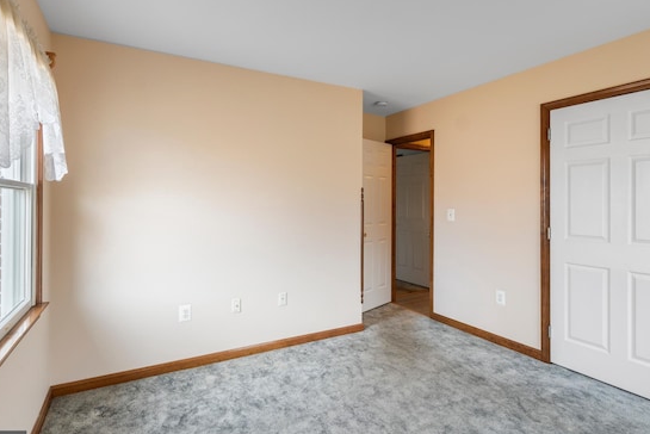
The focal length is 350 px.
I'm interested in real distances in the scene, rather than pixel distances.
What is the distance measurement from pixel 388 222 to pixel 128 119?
293cm

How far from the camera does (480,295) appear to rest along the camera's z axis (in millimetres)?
3358

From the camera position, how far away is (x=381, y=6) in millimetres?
1957

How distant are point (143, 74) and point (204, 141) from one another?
24.1 inches

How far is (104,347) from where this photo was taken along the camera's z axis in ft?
8.08

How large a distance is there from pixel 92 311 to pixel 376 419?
1.97m

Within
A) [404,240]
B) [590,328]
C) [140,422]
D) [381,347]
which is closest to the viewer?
[140,422]

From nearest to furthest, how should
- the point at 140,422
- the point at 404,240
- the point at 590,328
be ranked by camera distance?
1. the point at 140,422
2. the point at 590,328
3. the point at 404,240

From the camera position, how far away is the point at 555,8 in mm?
1961

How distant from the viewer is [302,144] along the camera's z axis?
317cm

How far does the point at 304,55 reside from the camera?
263 cm

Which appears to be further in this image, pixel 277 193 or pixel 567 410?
pixel 277 193

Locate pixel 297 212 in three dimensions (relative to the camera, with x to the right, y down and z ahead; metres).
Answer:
(-0.25, -0.04, 3.17)

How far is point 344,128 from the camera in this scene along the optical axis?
11.1ft

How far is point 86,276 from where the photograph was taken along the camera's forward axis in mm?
2393

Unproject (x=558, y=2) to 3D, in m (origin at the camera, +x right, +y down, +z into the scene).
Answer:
(1.29, -1.18, 1.90)

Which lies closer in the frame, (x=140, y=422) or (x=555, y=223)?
(x=140, y=422)

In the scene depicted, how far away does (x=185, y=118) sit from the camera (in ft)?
8.70

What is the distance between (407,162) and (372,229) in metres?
1.87

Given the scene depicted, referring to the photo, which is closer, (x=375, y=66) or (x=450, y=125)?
(x=375, y=66)

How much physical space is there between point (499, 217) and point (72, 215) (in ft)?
11.0

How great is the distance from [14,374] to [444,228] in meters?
3.45

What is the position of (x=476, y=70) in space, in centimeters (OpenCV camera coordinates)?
(127, -123, 292)
